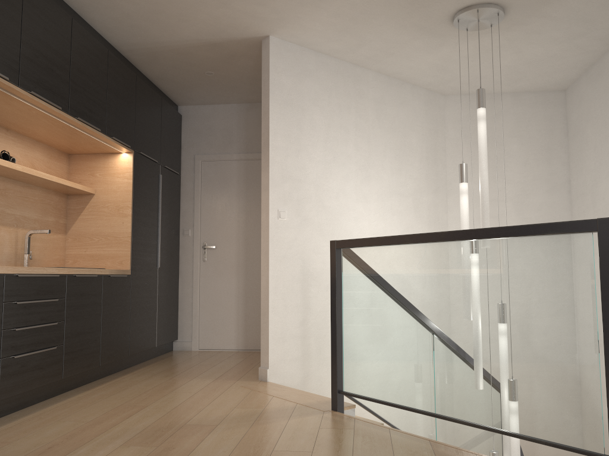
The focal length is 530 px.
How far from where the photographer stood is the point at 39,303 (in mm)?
3254

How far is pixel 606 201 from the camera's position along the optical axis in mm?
4570

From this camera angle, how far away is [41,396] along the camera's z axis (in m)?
3.34

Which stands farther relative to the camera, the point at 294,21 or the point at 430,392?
the point at 294,21

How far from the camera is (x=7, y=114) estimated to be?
354 cm

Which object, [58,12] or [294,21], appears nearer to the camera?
[58,12]

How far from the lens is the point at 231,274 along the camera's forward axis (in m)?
5.67

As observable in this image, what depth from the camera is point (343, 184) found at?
180 inches

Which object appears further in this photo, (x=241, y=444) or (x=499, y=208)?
(x=499, y=208)

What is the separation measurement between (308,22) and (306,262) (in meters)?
1.85

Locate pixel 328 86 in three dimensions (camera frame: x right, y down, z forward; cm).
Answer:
(21, -122, 455)

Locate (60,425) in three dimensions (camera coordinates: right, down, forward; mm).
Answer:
(-1296, 1052, 2807)

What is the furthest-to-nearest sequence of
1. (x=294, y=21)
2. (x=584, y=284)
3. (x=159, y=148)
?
(x=159, y=148)
(x=294, y=21)
(x=584, y=284)

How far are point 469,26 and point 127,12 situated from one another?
2538mm

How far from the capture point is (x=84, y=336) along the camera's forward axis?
3767 mm

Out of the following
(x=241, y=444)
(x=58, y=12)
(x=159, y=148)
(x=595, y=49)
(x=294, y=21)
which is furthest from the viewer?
(x=159, y=148)

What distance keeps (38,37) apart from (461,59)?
3355mm

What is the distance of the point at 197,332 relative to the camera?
5.66 m

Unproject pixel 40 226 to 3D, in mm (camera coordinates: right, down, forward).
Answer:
(-2128, -12, 4246)

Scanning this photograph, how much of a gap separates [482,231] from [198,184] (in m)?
3.97

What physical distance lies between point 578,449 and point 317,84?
3.34m

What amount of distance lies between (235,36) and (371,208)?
1864 mm

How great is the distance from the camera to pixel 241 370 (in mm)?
4419
